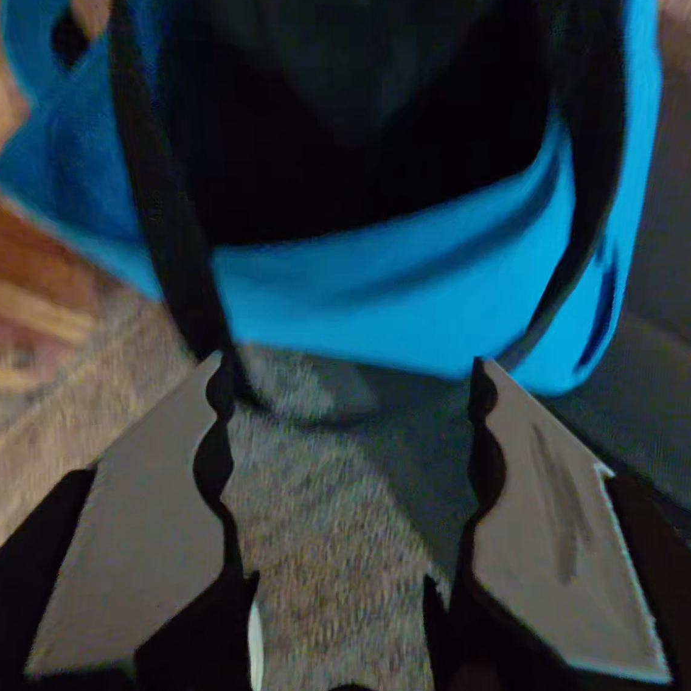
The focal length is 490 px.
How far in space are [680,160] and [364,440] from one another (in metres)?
0.391

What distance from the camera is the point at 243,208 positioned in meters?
0.313

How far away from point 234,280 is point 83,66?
0.223 m

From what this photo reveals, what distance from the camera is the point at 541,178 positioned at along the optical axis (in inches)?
7.86

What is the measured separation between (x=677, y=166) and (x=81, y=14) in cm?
51.0

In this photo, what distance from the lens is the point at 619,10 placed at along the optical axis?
0.184 metres

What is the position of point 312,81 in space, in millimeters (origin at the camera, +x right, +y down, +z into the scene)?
(-18, -143, 297)

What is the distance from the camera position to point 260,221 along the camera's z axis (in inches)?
12.11

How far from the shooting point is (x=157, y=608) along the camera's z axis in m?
0.063

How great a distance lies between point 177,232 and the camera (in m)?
0.228

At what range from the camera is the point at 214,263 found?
23.6cm

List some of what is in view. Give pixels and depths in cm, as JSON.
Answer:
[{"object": "black strap", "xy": [162, 207], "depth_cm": 23.1}, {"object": "bag", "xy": [402, 289], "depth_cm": 25.2}]

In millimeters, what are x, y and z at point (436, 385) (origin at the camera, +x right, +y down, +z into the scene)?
(89, 44, 482)

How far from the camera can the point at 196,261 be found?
0.744 ft
